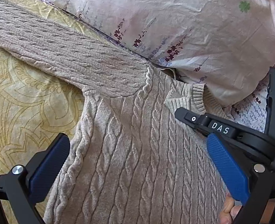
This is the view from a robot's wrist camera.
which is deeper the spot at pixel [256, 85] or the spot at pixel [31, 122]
spot at pixel [256, 85]
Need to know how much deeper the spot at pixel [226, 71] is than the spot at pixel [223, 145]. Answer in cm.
18.9
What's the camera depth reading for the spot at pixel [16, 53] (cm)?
14.2
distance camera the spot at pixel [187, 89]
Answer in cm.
31.4
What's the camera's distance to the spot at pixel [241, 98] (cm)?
34.5
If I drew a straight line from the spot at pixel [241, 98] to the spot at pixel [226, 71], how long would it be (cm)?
11.5
